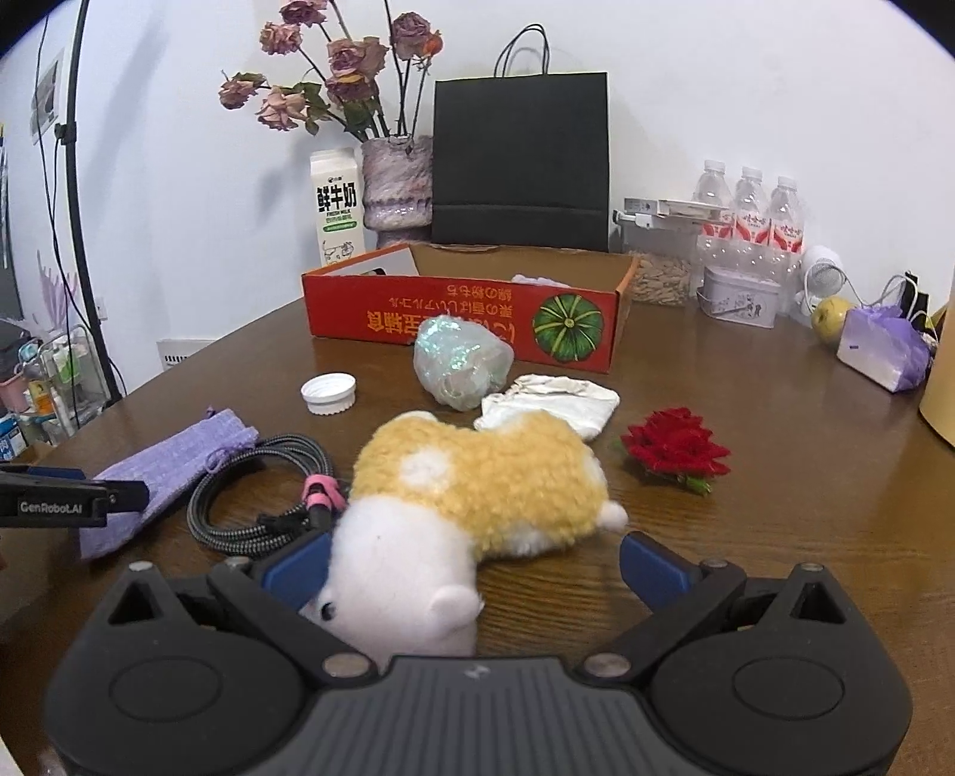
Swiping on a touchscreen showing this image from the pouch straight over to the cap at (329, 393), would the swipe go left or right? right
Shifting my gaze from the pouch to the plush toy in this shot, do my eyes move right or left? right
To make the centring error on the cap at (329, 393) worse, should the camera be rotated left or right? right
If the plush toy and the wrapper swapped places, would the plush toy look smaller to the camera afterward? yes
